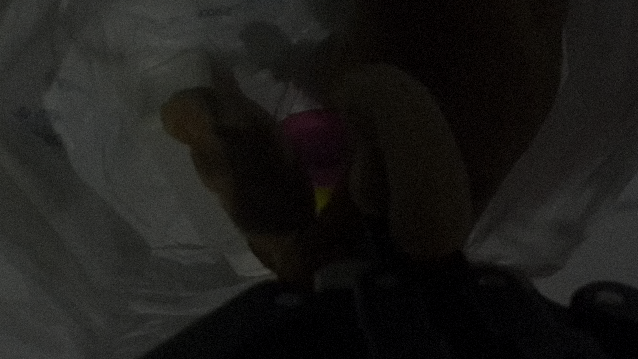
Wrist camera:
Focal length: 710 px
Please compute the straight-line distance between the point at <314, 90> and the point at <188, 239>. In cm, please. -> 10.8 centimeters
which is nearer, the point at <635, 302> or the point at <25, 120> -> the point at <635, 302>
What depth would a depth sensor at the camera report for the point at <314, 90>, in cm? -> 30.6 centimeters
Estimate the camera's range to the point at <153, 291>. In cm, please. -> 32.5 centimeters
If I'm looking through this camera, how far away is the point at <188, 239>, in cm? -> 35.8 centimeters
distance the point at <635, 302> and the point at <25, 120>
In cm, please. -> 26.4 centimeters
